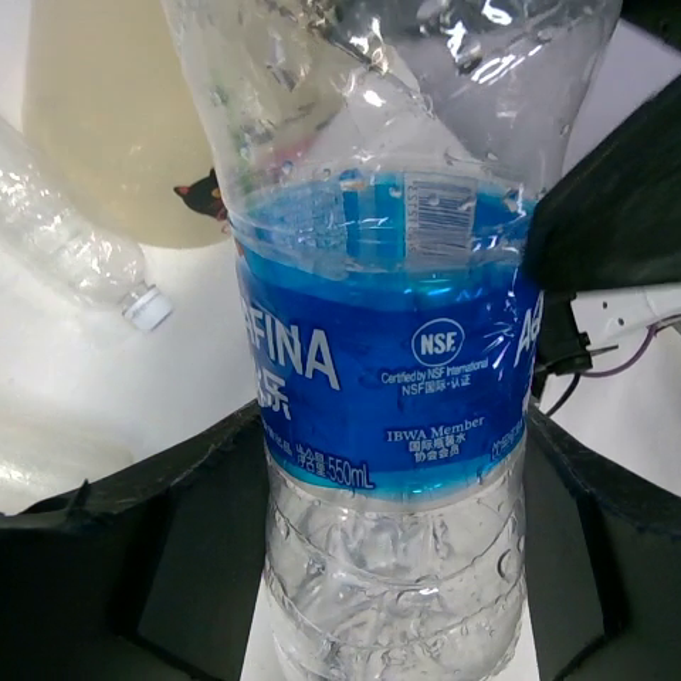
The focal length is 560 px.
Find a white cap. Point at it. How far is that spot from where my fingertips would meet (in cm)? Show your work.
Where the fingertips would meet: at (397, 408), depth ≈ 14.9 cm
White cap: at (151, 311), depth ≈ 40.4 cm
Ahead = object depth - fingertip depth = 40.4 - 14.9 = 25.5 cm
Right of the fingertips ≈ -19.0 cm
Down from the fingertips ≈ -4.2 cm
Straight-line distance = √(ahead² + right² + down²) = √(25.5² + (-19.0)² + (-4.2)²) = 32.1 cm
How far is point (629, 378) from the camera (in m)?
0.82
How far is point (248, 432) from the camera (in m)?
0.12
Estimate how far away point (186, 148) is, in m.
0.35
